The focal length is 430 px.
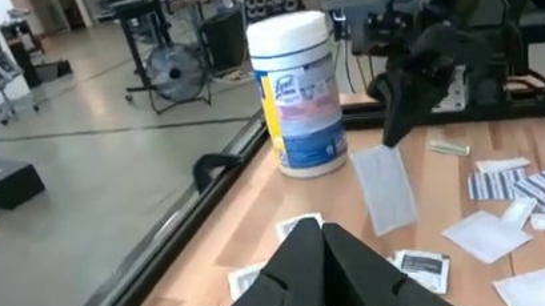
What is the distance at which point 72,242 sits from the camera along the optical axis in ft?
7.457

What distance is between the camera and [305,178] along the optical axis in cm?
61.0

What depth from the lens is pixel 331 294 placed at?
0.281 ft

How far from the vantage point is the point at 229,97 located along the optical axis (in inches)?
150.28

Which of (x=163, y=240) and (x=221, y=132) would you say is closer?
(x=163, y=240)

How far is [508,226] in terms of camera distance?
1.386 feet

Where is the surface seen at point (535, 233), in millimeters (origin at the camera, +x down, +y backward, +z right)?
(78, -407, 255)

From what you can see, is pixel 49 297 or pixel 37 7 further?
pixel 37 7

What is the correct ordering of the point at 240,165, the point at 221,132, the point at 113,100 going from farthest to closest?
the point at 113,100, the point at 221,132, the point at 240,165

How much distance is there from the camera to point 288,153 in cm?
59.9

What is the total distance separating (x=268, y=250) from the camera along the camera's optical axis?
48.4 centimetres

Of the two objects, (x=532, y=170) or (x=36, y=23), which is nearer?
(x=532, y=170)

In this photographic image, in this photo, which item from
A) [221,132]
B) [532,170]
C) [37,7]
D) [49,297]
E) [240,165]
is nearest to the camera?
[532,170]

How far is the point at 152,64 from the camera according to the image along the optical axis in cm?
376.2

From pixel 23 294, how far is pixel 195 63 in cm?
234.7

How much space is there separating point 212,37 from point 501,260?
3825mm

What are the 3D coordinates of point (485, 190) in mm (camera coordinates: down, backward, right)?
(44, -485, 245)

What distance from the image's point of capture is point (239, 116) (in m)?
3.365

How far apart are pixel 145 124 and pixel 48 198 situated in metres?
1.091

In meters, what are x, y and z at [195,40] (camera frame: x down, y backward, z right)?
(-1.048, -4.084, -0.718)

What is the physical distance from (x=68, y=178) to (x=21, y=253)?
80.9 cm

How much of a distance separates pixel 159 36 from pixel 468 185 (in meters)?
3.653

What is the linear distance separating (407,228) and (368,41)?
0.203m
